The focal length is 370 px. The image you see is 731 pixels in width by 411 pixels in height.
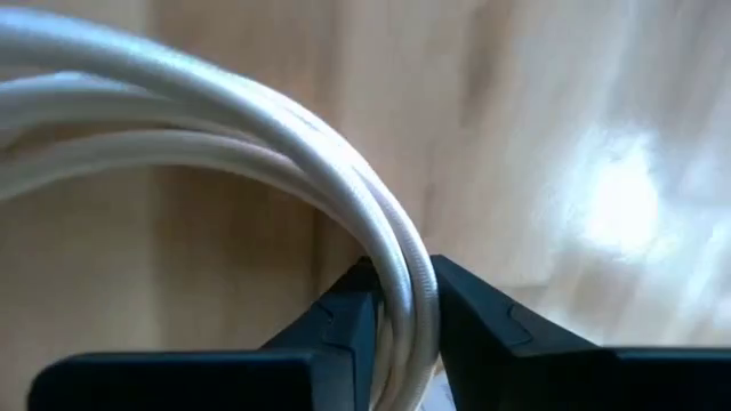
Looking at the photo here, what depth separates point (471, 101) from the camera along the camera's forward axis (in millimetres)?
108

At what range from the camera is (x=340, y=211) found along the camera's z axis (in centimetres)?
8.2

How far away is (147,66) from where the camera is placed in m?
0.065

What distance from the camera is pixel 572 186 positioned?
13.4cm

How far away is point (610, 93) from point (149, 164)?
0.140 metres

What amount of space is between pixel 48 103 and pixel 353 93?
0.205 ft

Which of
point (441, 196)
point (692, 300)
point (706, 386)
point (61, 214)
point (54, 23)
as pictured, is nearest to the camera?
point (706, 386)

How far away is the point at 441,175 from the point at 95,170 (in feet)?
0.286

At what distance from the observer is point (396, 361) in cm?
9.4

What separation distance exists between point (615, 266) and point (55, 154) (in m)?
0.192

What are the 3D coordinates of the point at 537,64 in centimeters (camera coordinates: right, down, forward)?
(5.0, -4.3, 11.1)

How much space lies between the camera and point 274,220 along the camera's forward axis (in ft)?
0.315

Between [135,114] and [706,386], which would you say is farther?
[135,114]

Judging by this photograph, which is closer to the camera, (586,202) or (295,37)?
(295,37)

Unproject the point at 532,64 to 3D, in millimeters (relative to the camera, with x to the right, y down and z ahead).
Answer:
(48, -42, 110)

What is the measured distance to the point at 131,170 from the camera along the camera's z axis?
81mm

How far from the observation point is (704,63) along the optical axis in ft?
0.441

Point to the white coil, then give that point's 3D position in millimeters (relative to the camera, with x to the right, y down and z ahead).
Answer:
(229, 126), at (-28, -16, 73)
